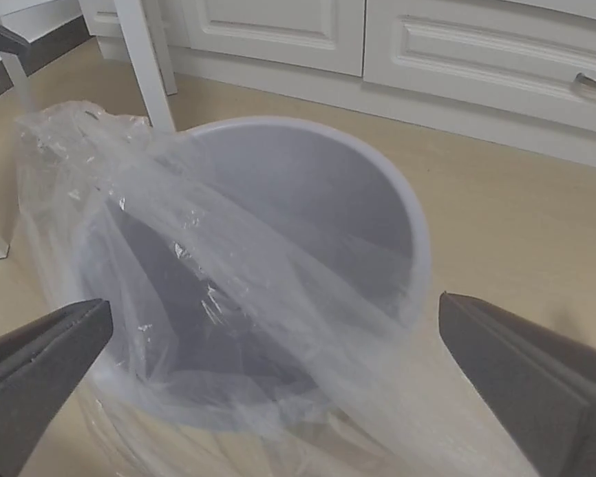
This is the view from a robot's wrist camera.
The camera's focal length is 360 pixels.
[INFO] depth to the spot at pixel (307,32): 559 mm.
[INFO] the spot at pixel (347,116) depth value: 660 mm.
[INFO] the spot at pixel (378,7) range from camera: 469 mm.
[INFO] depth reading for the spot at pixel (577,35): 376 mm.
